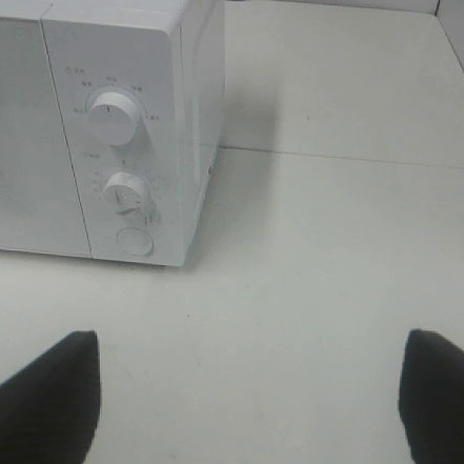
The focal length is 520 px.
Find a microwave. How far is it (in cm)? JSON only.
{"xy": [69, 115], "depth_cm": 41.8}
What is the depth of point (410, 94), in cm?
86.6
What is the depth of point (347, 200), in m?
0.649
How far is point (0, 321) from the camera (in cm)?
48.6
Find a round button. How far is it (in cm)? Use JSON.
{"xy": [136, 242], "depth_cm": 50.7}
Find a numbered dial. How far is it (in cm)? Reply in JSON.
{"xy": [115, 111], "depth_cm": 39.3}
